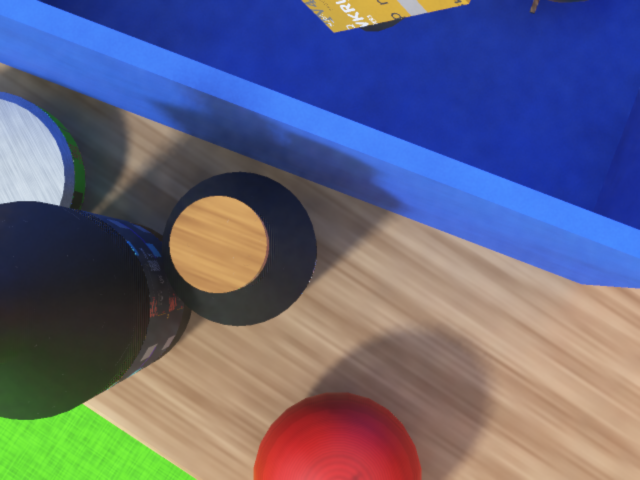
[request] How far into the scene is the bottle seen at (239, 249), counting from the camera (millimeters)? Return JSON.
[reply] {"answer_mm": 361}
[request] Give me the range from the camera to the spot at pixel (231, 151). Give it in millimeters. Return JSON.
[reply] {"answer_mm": 593}
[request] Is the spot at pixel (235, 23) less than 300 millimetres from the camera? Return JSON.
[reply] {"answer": false}
